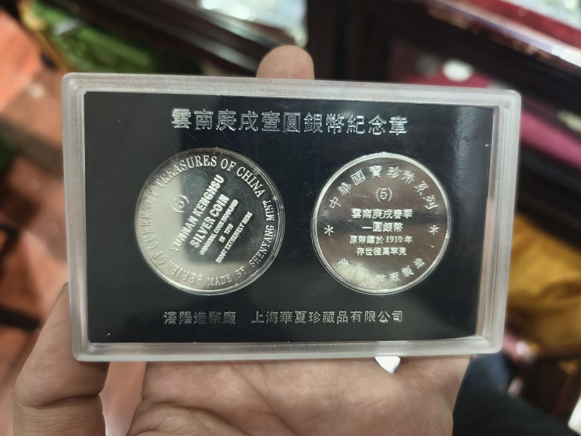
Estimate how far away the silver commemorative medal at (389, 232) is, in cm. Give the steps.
Opposite edges: (382, 152), (382, 294)
True size ≈ 4.0 cm
Size in the image = 294 − 152 = 142 px
Focal length ≈ 390 px
Distance = focal length × true size / size in the image = 390 × 4.0 / 142 = 11.0 cm
